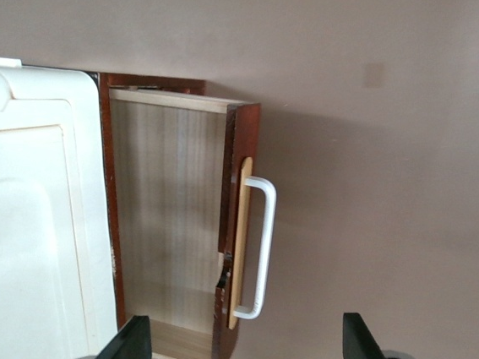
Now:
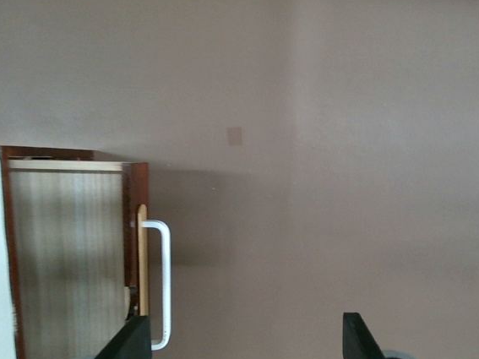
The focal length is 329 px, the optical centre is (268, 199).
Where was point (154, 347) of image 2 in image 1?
[243, 316]
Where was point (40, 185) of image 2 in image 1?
[146, 119]
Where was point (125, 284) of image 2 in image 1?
[219, 247]
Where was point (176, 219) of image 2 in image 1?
[286, 169]
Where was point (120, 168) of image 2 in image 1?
[225, 111]
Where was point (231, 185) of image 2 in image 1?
[357, 138]
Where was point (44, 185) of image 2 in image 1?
[149, 119]
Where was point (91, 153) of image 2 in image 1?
[202, 83]
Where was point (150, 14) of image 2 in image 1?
out of view
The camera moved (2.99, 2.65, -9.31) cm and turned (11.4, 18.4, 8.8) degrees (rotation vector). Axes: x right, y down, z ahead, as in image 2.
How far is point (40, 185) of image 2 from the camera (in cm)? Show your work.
Match in image 1: (146, 119)
Lens distortion: small
With the camera's turn undone = (146, 119) rotated by (-11.4, -18.4, -8.8) degrees = (1, 209)
Shift in x = 1 - 40 = -39 px
Pixels from centre = 1 - 268 = -267 px
Depth = (focal length * move right - pixels from centre * move ahead) / shift = (329 * 2.99 - (-267) * (-9.31)) / (-39) = (983.71 - 2485.77) / (-39) = -1502.06 / (-39) = 38.5 cm
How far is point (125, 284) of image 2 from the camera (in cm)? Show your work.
Match in image 1: (219, 247)
Lens distortion: small
With the camera's turn undone = (219, 247) rotated by (-11.4, -18.4, -8.8) degrees = (110, 344)
Shift in y = 344 - 284 = 60 px
Pixels from centre = 344 - 199 = 145 px
Depth = (focal length * move down - pixels from centre * move ahead) / shift = (329 * 2.65 - 145 * (-9.31)) / 60 = (871.85 - (-1349.95)) / 60 = 2221.8 / 60 = 37.0 cm
